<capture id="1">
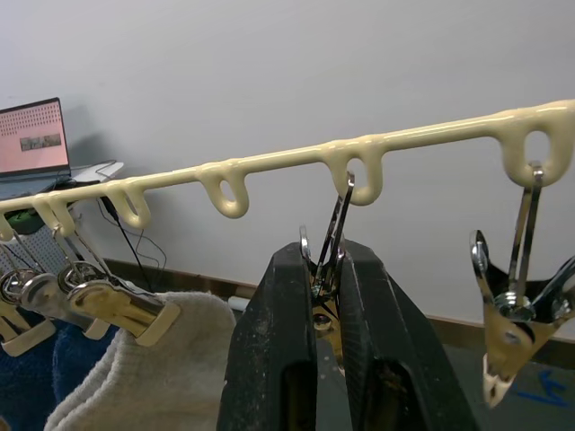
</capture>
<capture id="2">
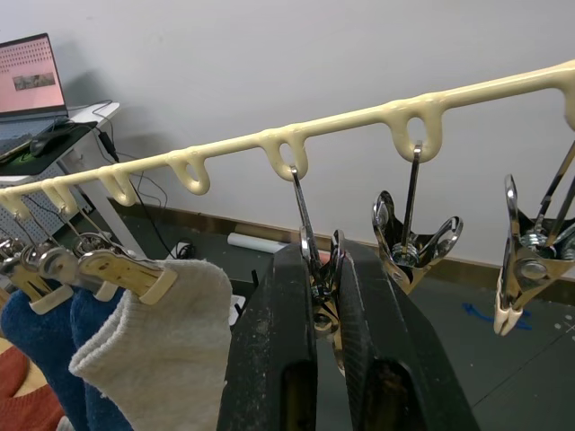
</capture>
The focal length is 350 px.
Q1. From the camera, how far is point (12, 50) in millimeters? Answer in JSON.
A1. {"value_mm": 1036}

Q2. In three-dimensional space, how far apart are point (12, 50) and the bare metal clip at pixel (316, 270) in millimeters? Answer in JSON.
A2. {"value_mm": 1350}

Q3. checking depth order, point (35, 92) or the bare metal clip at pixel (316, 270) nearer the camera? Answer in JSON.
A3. {"value": "bare metal clip at pixel (316, 270)"}

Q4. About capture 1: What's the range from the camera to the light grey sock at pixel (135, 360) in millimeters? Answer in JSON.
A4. {"value_mm": 113}

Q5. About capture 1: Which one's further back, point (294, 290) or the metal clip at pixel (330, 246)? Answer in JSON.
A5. {"value": "metal clip at pixel (330, 246)"}

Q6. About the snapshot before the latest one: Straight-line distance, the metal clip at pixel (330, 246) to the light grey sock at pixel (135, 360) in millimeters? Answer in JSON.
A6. {"value_mm": 74}

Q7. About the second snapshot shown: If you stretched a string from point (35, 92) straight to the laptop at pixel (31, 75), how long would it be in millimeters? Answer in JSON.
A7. {"value_mm": 46}

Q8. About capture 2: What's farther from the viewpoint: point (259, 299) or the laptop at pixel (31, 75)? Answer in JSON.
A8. {"value": "laptop at pixel (31, 75)"}

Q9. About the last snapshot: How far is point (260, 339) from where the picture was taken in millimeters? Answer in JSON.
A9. {"value_mm": 64}

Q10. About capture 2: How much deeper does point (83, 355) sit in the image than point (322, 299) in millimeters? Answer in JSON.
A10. {"value_mm": 77}

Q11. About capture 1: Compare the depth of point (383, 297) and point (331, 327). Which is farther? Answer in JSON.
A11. {"value": "point (331, 327)"}

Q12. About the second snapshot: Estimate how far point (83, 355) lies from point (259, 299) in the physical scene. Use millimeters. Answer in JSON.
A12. {"value_mm": 144}

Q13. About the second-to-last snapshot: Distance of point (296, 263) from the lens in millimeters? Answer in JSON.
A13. {"value_mm": 84}

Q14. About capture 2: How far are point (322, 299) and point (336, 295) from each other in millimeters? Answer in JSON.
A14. {"value_mm": 4}

